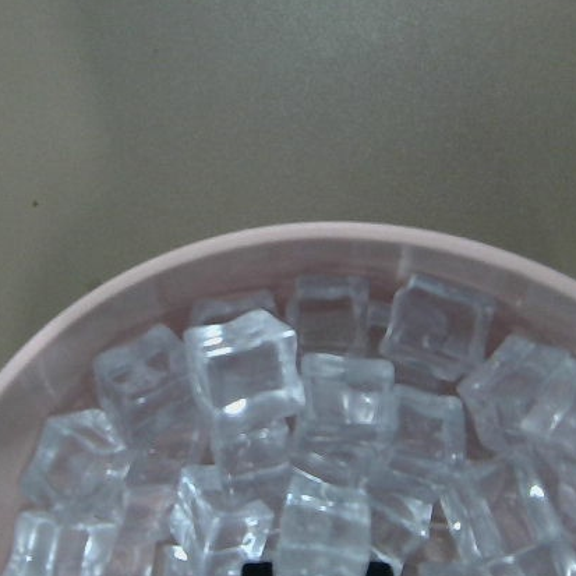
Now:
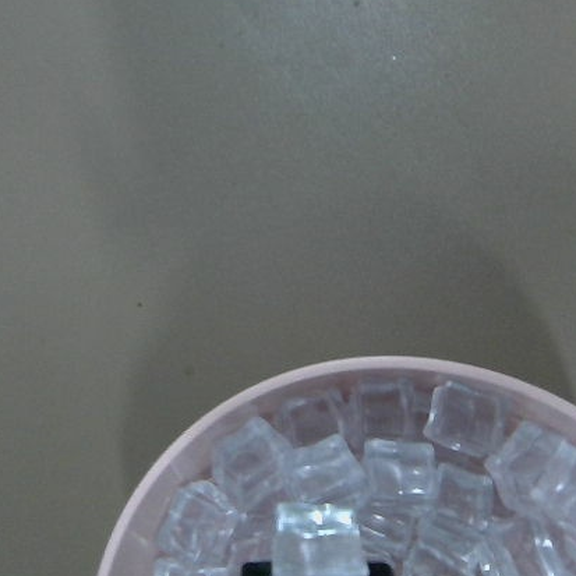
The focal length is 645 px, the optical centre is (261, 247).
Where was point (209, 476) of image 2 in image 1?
[97, 402]
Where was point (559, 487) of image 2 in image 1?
[558, 418]
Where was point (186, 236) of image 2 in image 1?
[93, 116]
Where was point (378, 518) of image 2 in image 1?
[316, 457]
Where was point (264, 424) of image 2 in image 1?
[169, 335]
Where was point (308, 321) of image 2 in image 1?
[243, 223]
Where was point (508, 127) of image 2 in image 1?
out of view
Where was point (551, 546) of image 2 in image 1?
[542, 496]
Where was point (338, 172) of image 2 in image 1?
[286, 35]
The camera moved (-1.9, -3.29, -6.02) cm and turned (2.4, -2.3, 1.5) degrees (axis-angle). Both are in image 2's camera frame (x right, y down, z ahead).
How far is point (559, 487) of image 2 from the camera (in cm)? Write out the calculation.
In image 1: (558, 418)
Lens distortion: small
Without the rotation = (558, 418) rotated by (-2.4, 2.3, -1.5) degrees = (599, 443)
Shift in y = 443 - 487 = -44 px
Pixels from centre = 443 - 247 = 196 px
Depth = (focal length * move down - pixels from centre * move ahead) / shift = (645 * (-3.29) - 196 * (-6.02)) / (-44) = (-2122.05 - (-1179.92)) / (-44) = -942.13 / (-44) = 21.4 cm
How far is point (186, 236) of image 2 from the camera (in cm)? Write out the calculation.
In image 1: (93, 116)
Lens distortion: small
Without the rotation = (93, 116) rotated by (-2.4, 2.3, -1.5) degrees = (119, 149)
Shift in y = 149 - 236 = -87 px
Pixels from centre = 149 - 247 = -98 px
Depth = (focal length * move down - pixels from centre * move ahead) / shift = (645 * (-3.29) - (-98) * (-6.02)) / (-87) = (-2122.05 - 589.96) / (-87) = -2712.01 / (-87) = 31.2 cm
